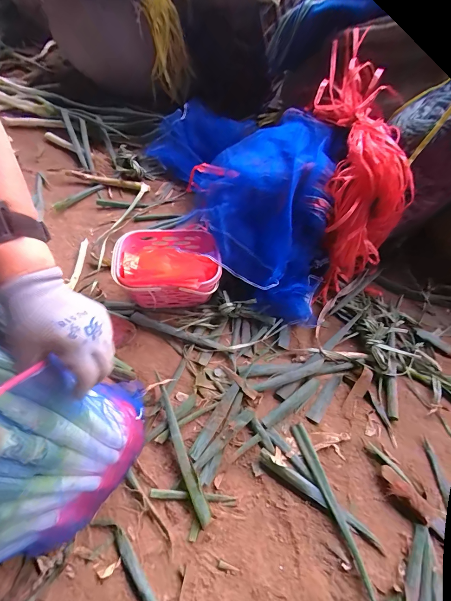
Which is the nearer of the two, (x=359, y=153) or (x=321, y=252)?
(x=359, y=153)

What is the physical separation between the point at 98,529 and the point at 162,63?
4.652 feet

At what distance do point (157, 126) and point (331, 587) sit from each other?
1.478 meters

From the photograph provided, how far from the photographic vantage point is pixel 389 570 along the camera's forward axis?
0.599 meters

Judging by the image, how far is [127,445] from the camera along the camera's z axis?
1.967ft

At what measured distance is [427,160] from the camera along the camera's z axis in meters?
0.690

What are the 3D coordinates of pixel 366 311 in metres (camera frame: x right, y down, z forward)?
(0.389, 0.031, 0.824)

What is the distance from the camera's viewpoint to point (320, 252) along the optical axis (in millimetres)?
817

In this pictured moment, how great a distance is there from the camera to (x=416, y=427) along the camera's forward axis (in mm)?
715

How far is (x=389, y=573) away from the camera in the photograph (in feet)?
1.957

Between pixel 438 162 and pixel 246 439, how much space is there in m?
0.786

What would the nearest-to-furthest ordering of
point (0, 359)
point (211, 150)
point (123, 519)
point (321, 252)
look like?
point (0, 359), point (123, 519), point (321, 252), point (211, 150)

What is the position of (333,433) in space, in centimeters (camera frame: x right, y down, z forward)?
(25.5, 31.2, 70.3)

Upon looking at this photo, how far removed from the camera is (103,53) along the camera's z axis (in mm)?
1125

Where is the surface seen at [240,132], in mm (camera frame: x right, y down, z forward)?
(47, -523, 930)

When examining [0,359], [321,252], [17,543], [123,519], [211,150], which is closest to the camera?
[0,359]

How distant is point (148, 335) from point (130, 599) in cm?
54.2

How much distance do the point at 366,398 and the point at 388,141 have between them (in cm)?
60.4

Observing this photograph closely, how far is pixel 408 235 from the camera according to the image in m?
0.880

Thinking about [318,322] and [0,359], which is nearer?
[0,359]

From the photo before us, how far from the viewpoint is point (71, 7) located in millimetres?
1075

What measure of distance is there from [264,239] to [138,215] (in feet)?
1.587

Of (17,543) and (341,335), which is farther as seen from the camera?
(341,335)
